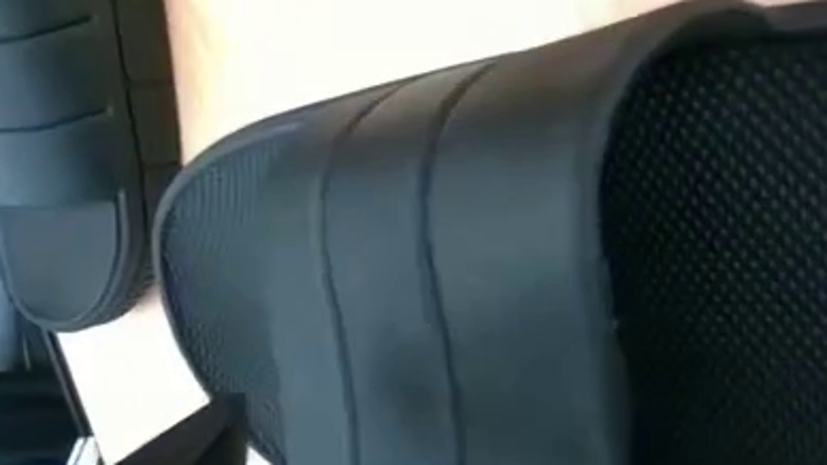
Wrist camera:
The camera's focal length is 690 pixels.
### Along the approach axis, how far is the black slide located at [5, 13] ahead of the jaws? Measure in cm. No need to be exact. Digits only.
10

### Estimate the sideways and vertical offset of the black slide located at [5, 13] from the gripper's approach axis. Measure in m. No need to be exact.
left 0.10, then up 0.06

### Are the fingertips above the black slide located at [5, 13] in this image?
no

